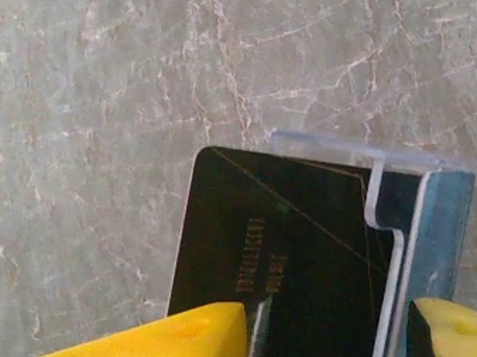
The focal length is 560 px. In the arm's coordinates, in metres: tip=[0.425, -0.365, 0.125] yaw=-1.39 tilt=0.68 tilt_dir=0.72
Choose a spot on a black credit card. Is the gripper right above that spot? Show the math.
Black credit card: at (290, 277)
Going straight down, the gripper lands at: (363, 303)
Offset right in the picture ~ -0.012 m
Offset up in the picture ~ 0.006 m
Picture right, in the arm's axes = (cos(yaw), sin(yaw)) = (cos(-1.39), sin(-1.39)) = (0.180, -0.984)
Picture up, in the arm's axes = (-sin(yaw), cos(yaw)) = (0.984, 0.180)
Move = offset right * picture right + offset up * picture up = -0.012 * (0.180, -0.984) + 0.006 * (0.984, 0.180) = (0.004, 0.013) m
New position = tip + move = (0.425, -0.365) + (0.004, 0.013) = (0.429, -0.352) m
Distance to move = sqrt(0.004**2 + 0.013**2) = 0.014 m
Lined up (within 0.02 m)? 0.014 < 0.02, so yes
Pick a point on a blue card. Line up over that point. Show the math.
Blue card: at (438, 236)
Going straight down, the gripper lands at: (363, 303)
Offset right in the picture ~ 0.014 m
Offset up in the picture ~ 0.013 m
Picture right, in the arm's axes = (cos(yaw), sin(yaw)) = (cos(-1.39), sin(-1.39)) = (0.180, -0.984)
Picture up, in the arm's axes = (-sin(yaw), cos(yaw)) = (0.984, 0.180)
Move = offset right * picture right + offset up * picture up = 0.014 * (0.180, -0.984) + 0.013 * (0.984, 0.180) = (0.015, -0.011) m
New position = tip + move = (0.425, -0.365) + (0.015, -0.011) = (0.440, -0.376) m
Distance to move = sqrt(0.015**2 + (-0.011)**2) = 0.019 m
Lined up before moving (within 0.02 m)? 0.019 < 0.02, so yes
